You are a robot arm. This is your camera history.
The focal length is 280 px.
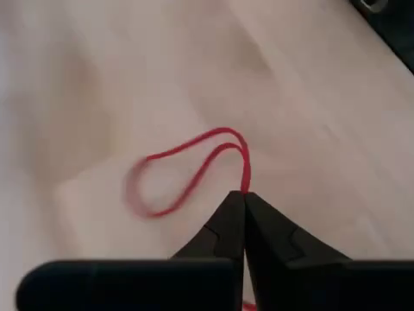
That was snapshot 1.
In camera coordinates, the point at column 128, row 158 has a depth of 15.4cm.
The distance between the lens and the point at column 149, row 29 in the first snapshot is 17.3cm.
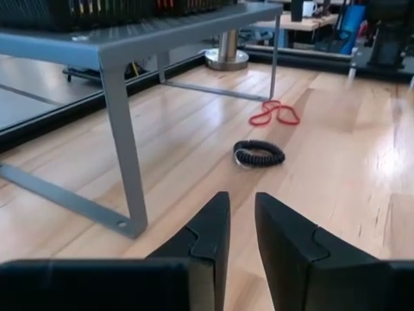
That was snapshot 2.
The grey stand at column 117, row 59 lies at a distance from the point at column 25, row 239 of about 15.7cm.
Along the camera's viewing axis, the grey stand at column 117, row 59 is 14.9cm out.
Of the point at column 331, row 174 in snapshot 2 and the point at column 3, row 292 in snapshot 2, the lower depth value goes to the point at column 3, row 292 in snapshot 2.
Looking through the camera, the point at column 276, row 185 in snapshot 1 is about 13.4cm away.
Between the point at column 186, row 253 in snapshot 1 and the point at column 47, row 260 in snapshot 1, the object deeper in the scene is the point at column 47, row 260 in snapshot 1.
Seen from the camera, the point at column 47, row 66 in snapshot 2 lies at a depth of 390.3cm.
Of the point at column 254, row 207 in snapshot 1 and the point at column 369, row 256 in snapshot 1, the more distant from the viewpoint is the point at column 369, row 256 in snapshot 1.
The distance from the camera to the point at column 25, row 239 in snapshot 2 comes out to 21.2cm.
